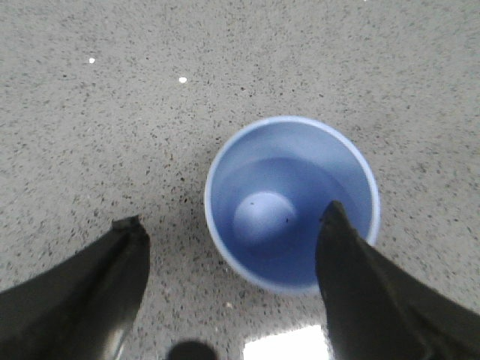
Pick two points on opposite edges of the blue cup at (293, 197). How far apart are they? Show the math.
Physical span ≈ 7.9 cm
Edge pixels: (225, 258), (353, 145)
Span in the image = √((353 − 225)² + (258 − 145)²) = 171 px
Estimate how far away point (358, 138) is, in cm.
29.0
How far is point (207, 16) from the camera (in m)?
0.320
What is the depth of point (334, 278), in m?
0.101
